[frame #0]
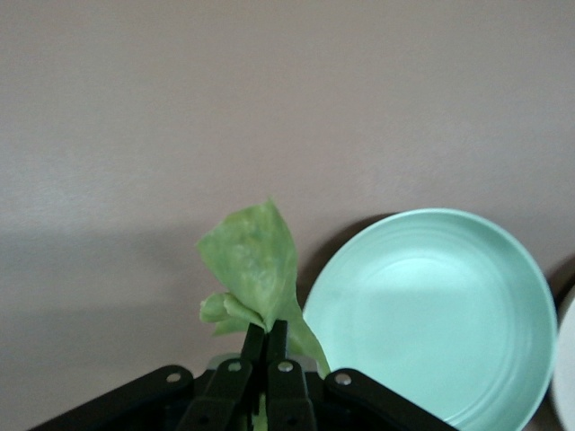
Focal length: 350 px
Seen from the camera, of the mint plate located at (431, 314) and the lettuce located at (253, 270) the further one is the mint plate.
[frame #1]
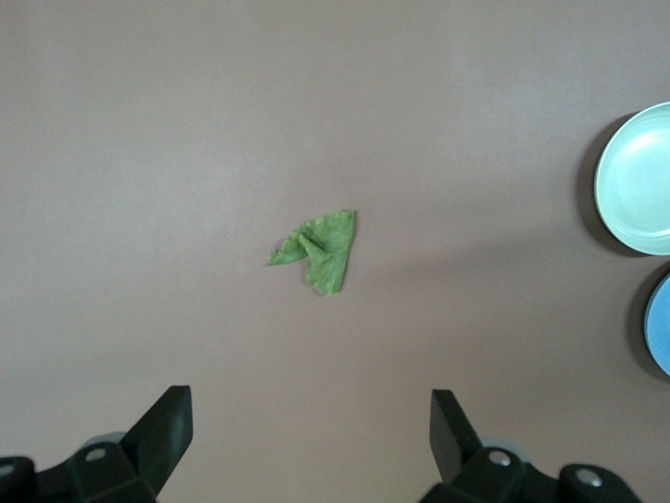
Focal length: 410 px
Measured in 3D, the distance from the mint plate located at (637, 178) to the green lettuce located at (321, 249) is 0.437 m.
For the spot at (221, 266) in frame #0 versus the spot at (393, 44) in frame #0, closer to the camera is the spot at (221, 266) in frame #0.
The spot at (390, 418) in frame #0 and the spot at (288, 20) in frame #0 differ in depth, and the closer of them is the spot at (390, 418) in frame #0.
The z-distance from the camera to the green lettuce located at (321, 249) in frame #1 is 0.542 m.
